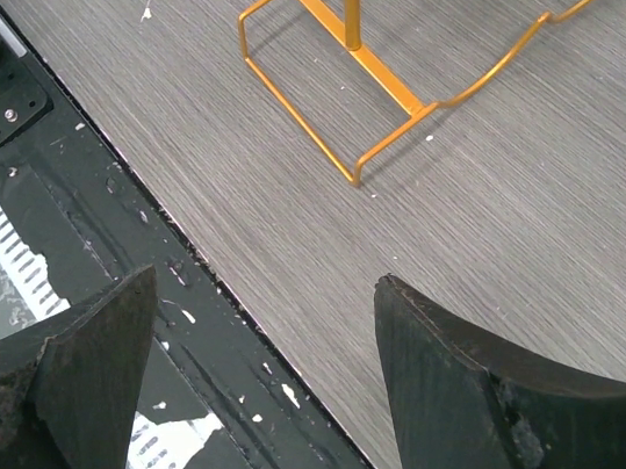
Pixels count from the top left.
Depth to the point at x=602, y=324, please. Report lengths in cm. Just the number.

34.9

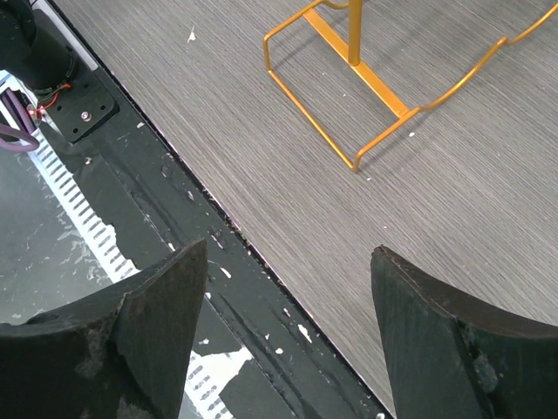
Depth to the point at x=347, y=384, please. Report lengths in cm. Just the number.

32.5

